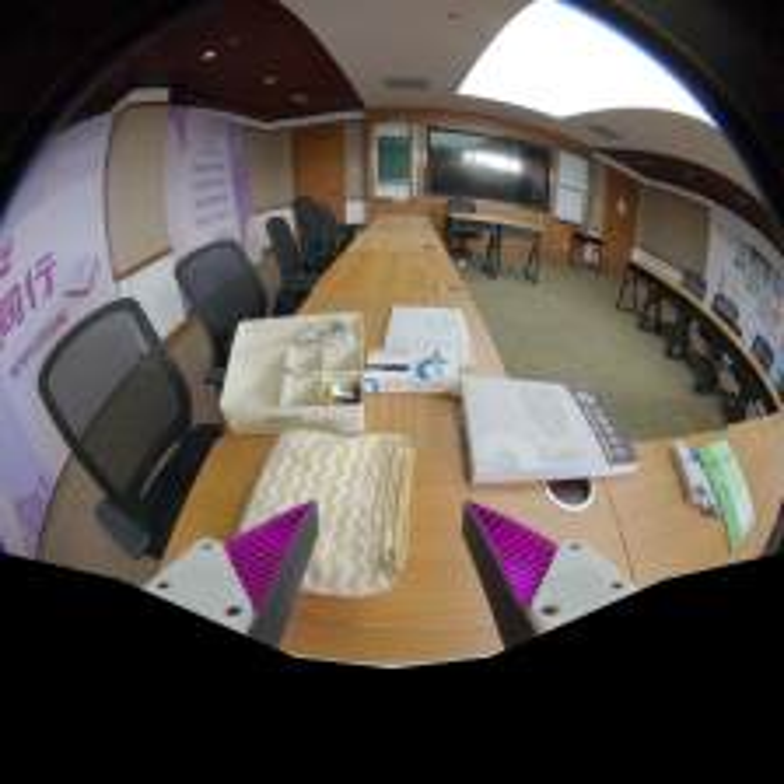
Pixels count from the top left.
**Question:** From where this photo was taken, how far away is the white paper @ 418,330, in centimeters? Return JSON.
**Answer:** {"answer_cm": 67}

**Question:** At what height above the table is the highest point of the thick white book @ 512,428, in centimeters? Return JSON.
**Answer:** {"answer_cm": 3}

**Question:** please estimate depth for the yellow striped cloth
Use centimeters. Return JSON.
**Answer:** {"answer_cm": 30}

